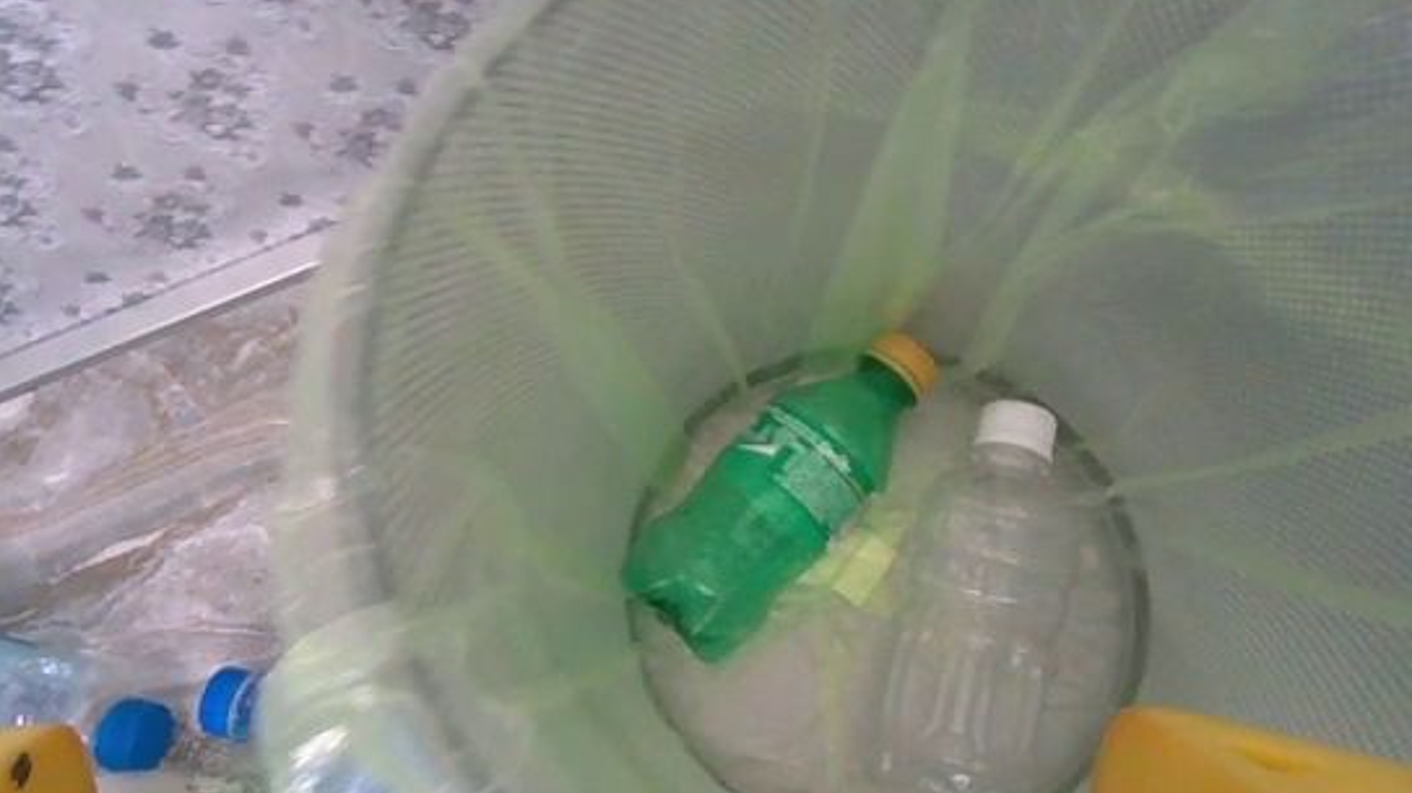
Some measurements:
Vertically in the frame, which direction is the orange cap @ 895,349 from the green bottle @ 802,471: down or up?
up
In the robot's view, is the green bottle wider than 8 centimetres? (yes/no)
no
